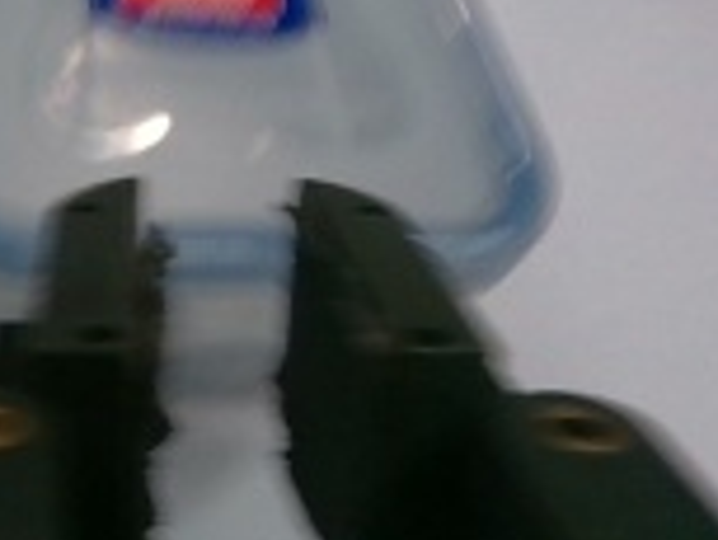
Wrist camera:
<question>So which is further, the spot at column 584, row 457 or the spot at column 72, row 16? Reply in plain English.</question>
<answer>Farther: the spot at column 72, row 16</answer>
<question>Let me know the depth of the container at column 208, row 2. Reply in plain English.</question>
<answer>The camera is 6.1 inches from the container at column 208, row 2.</answer>
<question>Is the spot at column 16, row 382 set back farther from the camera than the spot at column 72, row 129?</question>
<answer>nope</answer>
